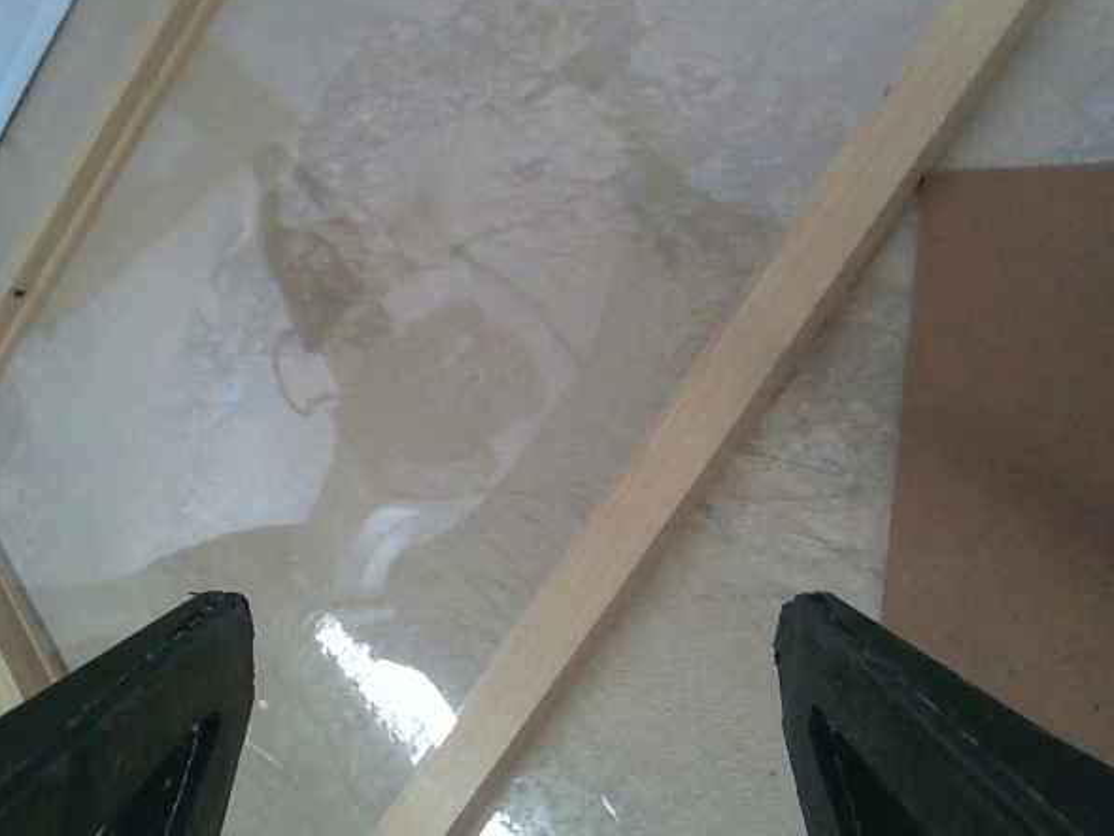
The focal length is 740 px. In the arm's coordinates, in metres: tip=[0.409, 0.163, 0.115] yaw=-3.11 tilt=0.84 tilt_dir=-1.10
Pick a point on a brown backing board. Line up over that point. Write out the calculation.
Brown backing board: at (1003, 514)
Spot straight below the gripper: (697, 616)
Offset right in the picture ≈ 0.068 m
Offset up in the picture ≈ 0.022 m
Picture right, in the arm's axes = (cos(yaw), sin(yaw)) = (cos(-3.11), sin(-3.11)) = (-1.000, -0.032)
Picture up, in the arm's axes = (-sin(yaw), cos(yaw)) = (0.032, -1.000)
Move = offset right × picture right + offset up × picture up = 0.068 × (-1.000, -0.032) + 0.022 × (0.032, -1.000) = (-0.067, -0.024) m
Target = tip + move = (0.409, 0.163) + (-0.067, -0.024) = (0.342, 0.139) m
Distance to move = √((-0.067)² + (-0.024)²) = 0.071 m
Already lined up (within 0.02 m)? 0.071 ≥ 0.02, so no
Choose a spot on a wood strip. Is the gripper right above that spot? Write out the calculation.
Wood strip: at (986, 16)
Spot straight below the gripper: (697, 616)
Offset right in the picture ≈ 0.081 m
Offset up in the picture ≈ 0.137 m
Picture right, in the arm's axes = (cos(yaw), sin(yaw)) = (cos(-3.11), sin(-3.11)) = (-1.000, -0.032)
Picture up, in the arm's axes = (-sin(yaw), cos(yaw)) = (0.032, -1.000)
Move = offset right × picture right + offset up × picture up = 0.081 × (-1.000, -0.032) + 0.137 × (0.032, -1.000) = (-0.077, -0.140) m
Target = tip + move = (0.409, 0.163) + (-0.077, -0.140) = (0.332, 0.023) m
Distance to move = √((-0.077)² + (-0.140)²) = 0.160 m
Lined up (within 0.02 m)? 0.160 ≥ 0.02, so no
